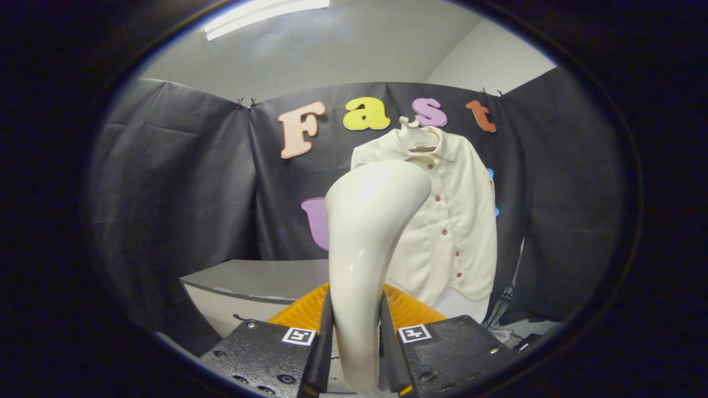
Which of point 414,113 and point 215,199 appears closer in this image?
point 215,199

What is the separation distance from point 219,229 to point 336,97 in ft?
3.208

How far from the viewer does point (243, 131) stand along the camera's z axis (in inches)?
31.36

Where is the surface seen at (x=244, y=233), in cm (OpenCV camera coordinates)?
(-54.9, 15.0, 74.3)

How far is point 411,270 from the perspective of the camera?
0.436 m

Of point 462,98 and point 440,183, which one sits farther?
point 462,98

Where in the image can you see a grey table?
[265, 279]

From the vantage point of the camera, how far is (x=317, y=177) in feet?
2.706

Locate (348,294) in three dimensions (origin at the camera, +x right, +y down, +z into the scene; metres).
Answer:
(-0.006, 0.062, 0.099)

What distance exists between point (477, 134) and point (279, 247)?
50.62 inches

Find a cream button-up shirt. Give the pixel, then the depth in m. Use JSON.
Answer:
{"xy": [459, 221], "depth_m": 0.455}

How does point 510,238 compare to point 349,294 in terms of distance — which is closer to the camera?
point 349,294

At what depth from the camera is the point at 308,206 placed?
33.04 inches

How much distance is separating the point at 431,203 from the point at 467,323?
0.437 metres

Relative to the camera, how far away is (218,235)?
2.040 ft

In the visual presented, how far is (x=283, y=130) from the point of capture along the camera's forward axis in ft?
2.723

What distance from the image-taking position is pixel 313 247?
840mm

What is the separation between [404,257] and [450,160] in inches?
13.71

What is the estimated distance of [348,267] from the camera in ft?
0.340

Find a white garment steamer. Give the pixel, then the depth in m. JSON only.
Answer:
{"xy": [365, 232], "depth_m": 0.103}

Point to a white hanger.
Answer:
(412, 132)
